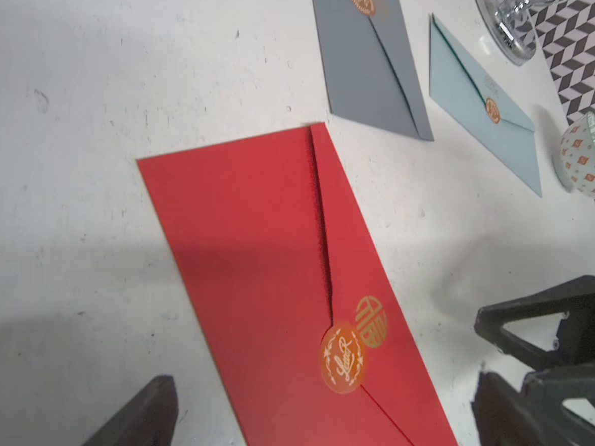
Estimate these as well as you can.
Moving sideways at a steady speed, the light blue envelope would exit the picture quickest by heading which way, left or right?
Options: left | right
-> right
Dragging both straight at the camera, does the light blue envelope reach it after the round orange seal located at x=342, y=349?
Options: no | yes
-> yes
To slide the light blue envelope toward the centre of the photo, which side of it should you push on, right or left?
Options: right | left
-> right
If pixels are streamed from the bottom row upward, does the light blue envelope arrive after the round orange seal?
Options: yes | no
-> yes
